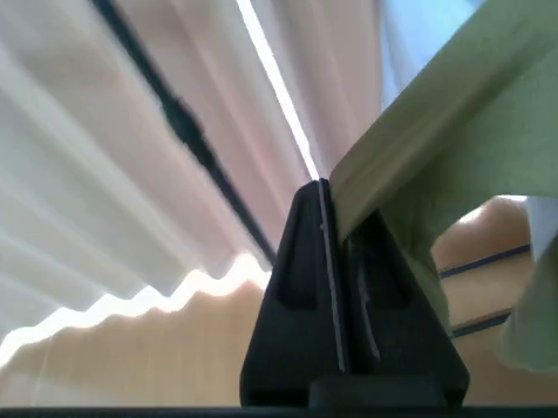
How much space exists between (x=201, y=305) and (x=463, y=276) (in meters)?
0.80

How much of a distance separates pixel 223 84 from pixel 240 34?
11.8cm

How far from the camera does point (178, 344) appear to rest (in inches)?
46.32

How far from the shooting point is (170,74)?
0.71 meters

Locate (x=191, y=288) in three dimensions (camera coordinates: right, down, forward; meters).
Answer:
(-0.290, 0.265, 1.284)

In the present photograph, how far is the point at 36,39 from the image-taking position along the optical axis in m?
0.64

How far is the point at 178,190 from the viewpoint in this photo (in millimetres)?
962

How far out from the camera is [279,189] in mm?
1007

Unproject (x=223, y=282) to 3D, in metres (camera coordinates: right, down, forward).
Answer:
(-0.182, 0.241, 1.259)

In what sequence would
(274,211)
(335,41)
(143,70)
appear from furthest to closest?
(274,211) → (335,41) → (143,70)

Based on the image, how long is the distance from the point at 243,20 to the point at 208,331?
887mm

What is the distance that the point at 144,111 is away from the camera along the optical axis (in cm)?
77.7

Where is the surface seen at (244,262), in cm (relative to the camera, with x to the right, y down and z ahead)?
(-11.2, 17.4, 124.3)

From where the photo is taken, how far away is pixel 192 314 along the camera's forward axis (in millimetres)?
1225

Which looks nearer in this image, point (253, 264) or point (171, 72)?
point (171, 72)

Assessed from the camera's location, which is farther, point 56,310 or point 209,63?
point 56,310

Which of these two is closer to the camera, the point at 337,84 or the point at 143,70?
the point at 143,70

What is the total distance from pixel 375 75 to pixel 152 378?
1033 mm

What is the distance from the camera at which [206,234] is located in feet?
3.63

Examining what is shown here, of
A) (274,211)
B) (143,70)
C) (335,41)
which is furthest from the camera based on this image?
(274,211)

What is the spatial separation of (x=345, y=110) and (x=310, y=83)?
11.9 cm

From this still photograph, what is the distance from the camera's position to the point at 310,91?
2.496 feet

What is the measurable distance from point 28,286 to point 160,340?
1.361 ft
